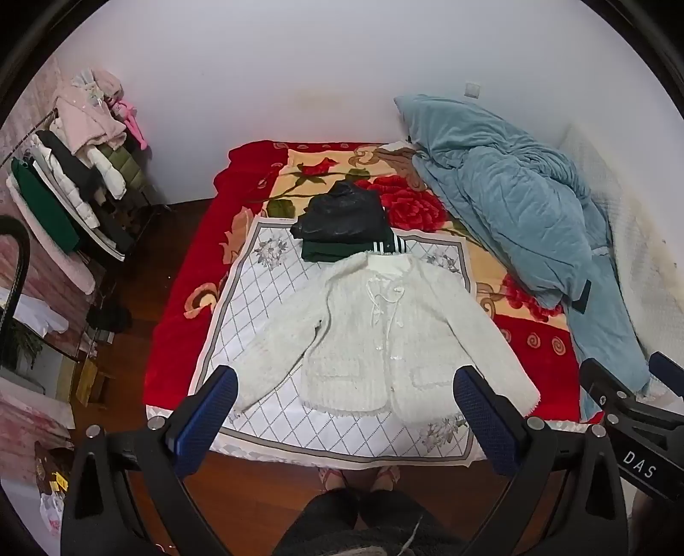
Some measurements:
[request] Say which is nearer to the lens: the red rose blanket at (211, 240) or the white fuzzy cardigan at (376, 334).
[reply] white fuzzy cardigan
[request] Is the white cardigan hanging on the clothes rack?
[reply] No, it's laid out flat.
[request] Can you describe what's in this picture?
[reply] A white cardigan is laid out on a patterned cloth over a red floral blanket, with rumpled blue bedding to the right, clothes hanging on a rack to the left, and dark gripper arms in the foreground.
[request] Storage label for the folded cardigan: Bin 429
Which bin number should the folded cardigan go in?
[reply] The folded cardigan should go in bin 429.
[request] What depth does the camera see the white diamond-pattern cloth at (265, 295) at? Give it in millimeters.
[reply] 910
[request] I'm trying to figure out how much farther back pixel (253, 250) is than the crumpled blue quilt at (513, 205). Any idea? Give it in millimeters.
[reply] 207
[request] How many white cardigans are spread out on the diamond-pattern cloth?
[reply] There is one white cardigan spread out on it.
